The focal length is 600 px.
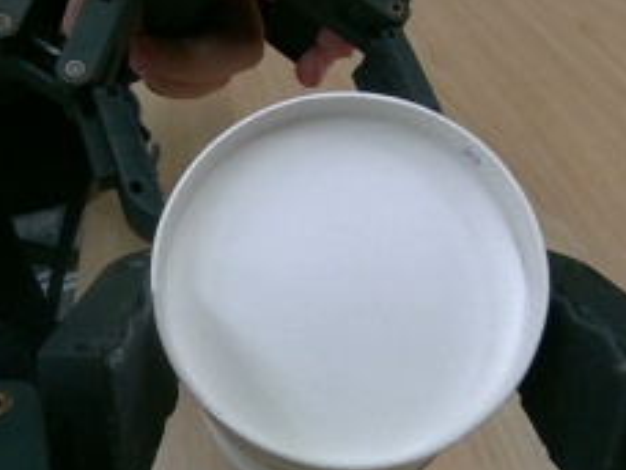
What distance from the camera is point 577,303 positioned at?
80mm

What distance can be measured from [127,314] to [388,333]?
34mm

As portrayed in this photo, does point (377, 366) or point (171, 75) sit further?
point (171, 75)

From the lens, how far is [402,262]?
0.08m

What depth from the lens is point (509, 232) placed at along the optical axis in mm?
84

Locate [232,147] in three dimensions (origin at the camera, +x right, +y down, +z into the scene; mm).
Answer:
(-12, -13, 86)

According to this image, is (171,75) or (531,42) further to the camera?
(531,42)

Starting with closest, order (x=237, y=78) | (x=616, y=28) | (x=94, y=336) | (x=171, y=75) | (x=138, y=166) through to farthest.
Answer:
(x=94, y=336)
(x=138, y=166)
(x=171, y=75)
(x=616, y=28)
(x=237, y=78)

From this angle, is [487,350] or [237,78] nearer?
[487,350]

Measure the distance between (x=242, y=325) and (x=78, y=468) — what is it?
26mm

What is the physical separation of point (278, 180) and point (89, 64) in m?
0.09

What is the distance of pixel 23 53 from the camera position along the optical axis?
0.16m

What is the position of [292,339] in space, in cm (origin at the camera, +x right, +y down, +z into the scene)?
(-0.3, 1.4, 7.8)

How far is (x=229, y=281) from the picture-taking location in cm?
8.1

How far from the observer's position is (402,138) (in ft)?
0.29

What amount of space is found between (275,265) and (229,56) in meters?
0.17

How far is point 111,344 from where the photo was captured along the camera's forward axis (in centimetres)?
6.8

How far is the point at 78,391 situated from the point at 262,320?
0.080 feet

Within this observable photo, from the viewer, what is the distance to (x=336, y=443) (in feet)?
0.24

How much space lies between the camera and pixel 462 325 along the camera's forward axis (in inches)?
3.11

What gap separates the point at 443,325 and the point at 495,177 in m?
0.02

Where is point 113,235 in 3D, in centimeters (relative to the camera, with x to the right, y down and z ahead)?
(-12.5, 0.0, 37.1)

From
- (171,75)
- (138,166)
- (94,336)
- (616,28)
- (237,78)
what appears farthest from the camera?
(237,78)
